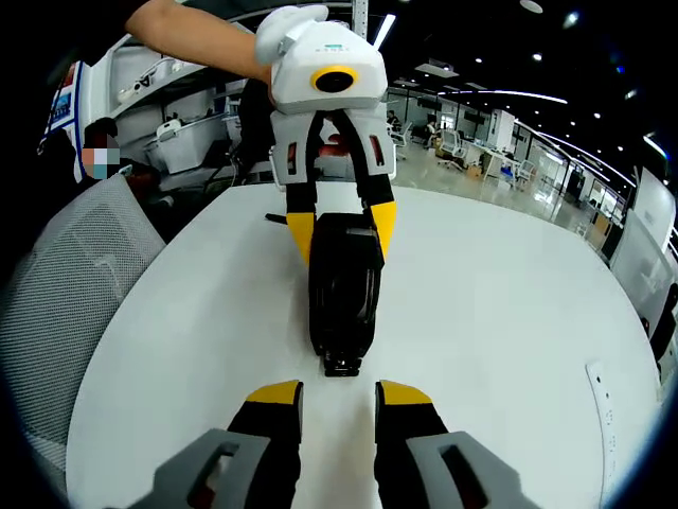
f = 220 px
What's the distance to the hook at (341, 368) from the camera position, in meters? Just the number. 0.143
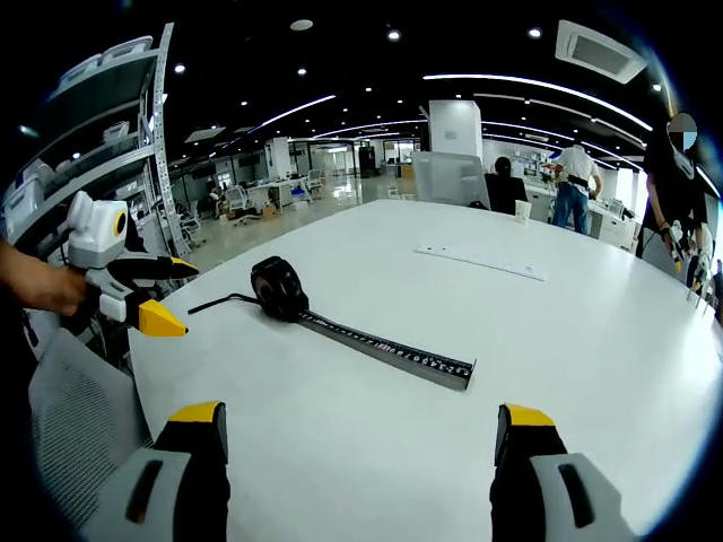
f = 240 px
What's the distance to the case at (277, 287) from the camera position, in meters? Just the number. 0.308
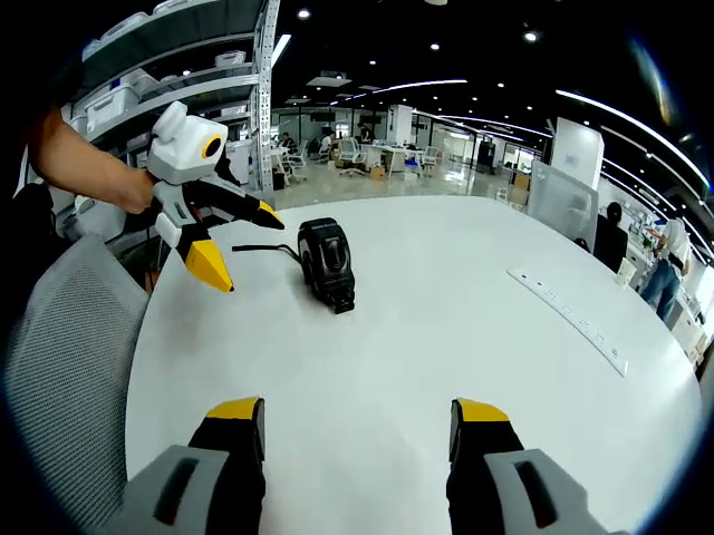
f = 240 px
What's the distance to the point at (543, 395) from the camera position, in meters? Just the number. 0.159
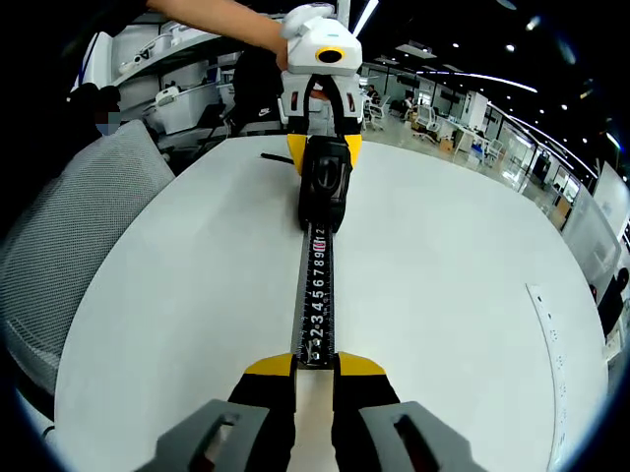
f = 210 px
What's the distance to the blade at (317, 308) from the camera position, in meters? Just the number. 0.139
